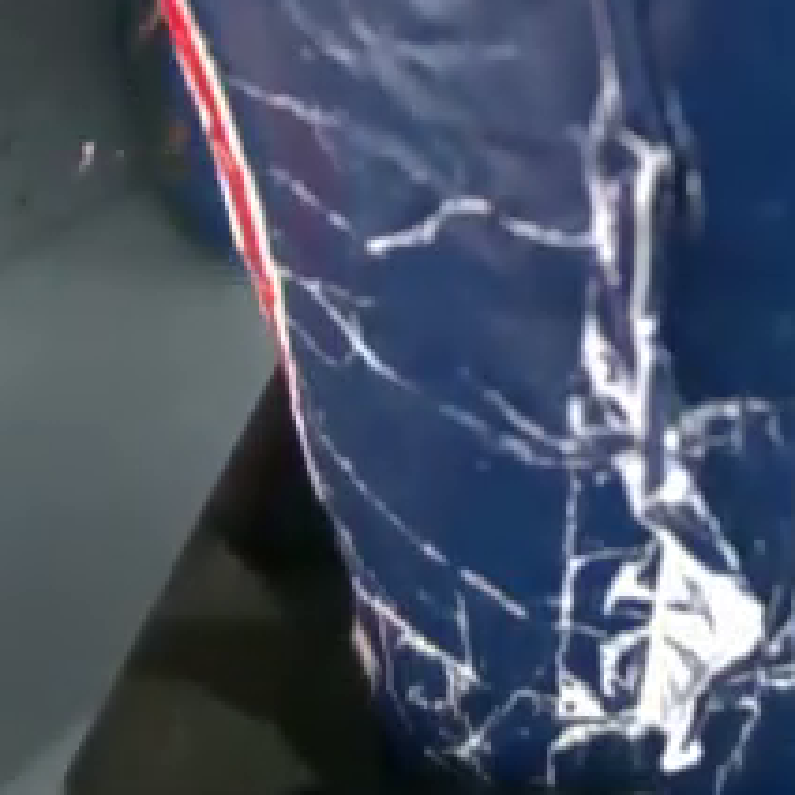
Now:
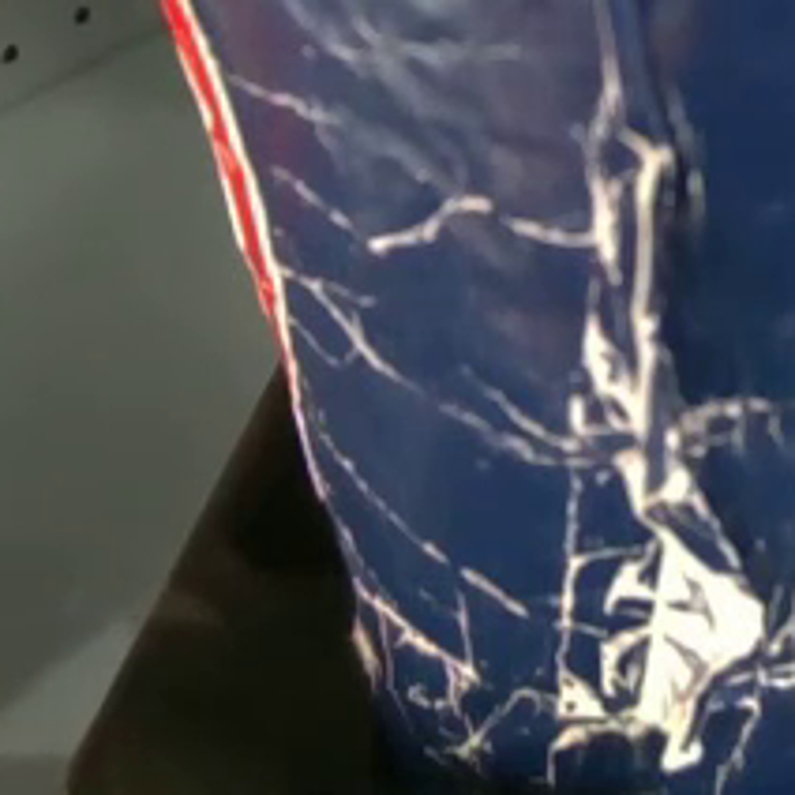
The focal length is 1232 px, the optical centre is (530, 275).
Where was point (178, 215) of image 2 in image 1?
[118, 371]
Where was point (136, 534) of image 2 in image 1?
[75, 667]
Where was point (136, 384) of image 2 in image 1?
[77, 528]
